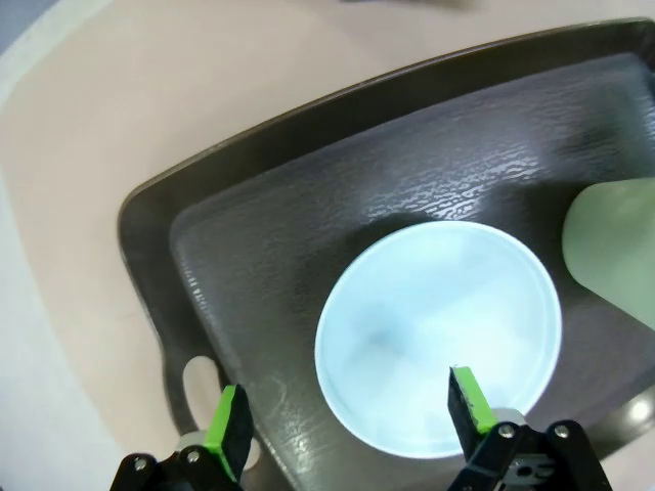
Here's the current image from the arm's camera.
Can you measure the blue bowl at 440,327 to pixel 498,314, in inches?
1.3 inches

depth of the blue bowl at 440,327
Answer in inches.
7.4 inches

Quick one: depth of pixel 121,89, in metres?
0.187 metres

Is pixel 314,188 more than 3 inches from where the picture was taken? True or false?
True

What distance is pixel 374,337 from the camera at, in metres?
0.189 metres

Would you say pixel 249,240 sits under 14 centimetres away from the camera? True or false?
False

